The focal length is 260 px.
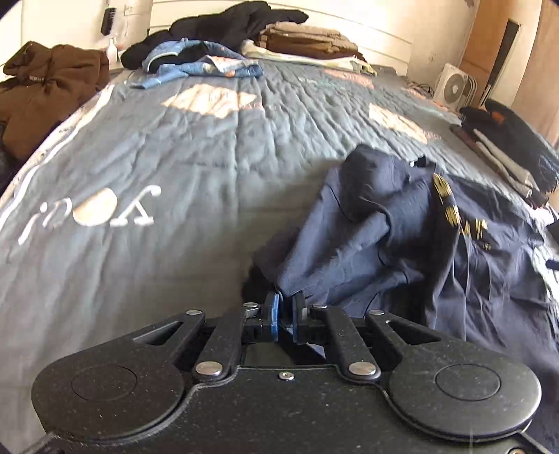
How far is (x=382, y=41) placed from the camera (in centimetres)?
135.2

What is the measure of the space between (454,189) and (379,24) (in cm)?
157.6

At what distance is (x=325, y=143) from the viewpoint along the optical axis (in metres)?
0.476

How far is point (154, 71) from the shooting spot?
0.653 meters

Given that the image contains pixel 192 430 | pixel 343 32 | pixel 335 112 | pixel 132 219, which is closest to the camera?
pixel 192 430

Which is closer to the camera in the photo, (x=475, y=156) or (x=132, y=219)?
(x=132, y=219)

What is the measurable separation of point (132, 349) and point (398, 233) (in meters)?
0.211

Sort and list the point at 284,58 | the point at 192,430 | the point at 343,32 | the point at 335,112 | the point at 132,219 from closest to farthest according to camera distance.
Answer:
1. the point at 192,430
2. the point at 132,219
3. the point at 335,112
4. the point at 284,58
5. the point at 343,32

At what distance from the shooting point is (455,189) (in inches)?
16.97

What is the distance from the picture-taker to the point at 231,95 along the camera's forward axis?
58.7 centimetres

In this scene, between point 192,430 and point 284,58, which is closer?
point 192,430

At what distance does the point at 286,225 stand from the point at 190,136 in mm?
250

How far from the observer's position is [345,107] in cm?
68.4

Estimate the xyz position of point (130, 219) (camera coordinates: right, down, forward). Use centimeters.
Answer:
(-17.7, -1.2, 26.1)

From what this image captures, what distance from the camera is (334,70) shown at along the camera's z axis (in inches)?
41.94

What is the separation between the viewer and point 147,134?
394 mm

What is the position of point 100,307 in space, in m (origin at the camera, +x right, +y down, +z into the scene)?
(-0.169, 0.070, 0.186)

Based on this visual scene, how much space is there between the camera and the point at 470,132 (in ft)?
2.520

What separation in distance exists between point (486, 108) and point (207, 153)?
1.008 metres

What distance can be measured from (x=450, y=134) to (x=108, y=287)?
1054 millimetres

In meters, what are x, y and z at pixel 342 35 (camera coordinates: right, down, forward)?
(0.301, -1.029, 1.072)

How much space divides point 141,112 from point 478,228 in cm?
68.6

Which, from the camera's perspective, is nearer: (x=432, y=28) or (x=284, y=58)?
(x=284, y=58)
